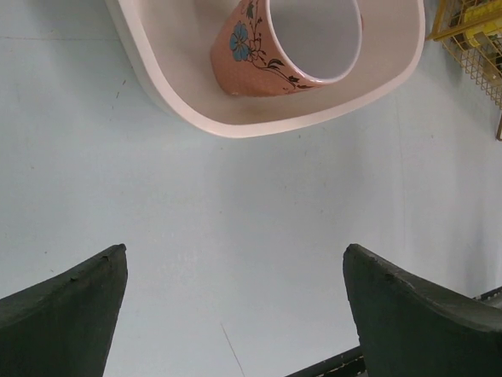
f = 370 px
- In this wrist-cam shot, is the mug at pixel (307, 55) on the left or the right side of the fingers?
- Right.
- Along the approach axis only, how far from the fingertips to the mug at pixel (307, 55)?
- Something like 18.5 centimetres.
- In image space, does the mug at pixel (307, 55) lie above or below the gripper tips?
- In the image, the mug at pixel (307, 55) is above the gripper tips.
